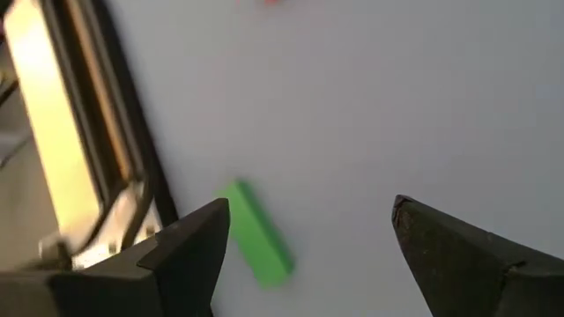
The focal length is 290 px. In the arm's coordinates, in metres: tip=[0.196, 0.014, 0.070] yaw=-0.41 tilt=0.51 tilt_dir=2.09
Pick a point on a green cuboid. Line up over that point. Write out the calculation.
Green cuboid: pixel (256, 232)
Where the gripper would land: (350, 186)
Offset right in the image ≈ -0.063 m
Offset up in the image ≈ -0.036 m
Image right, in the arm's axes = (cos(yaw), sin(yaw)) = (cos(-0.41), sin(-0.41)) = (0.917, -0.399)
Image up, in the arm's axes = (-sin(yaw), cos(yaw)) = (0.399, 0.917)
Move = offset right × image right + offset up × image up = -0.063 × (0.917, -0.399) + (-0.036) × (0.399, 0.917) = (-0.072, -0.008) m
Goal = tip + move = (0.196, 0.014) + (-0.072, -0.008) = (0.124, 0.006) m
Distance to move = √((-0.072)² + (-0.008)²) = 0.072 m
Already lined up (within 0.02 m)? 0.072 ≥ 0.02, so no
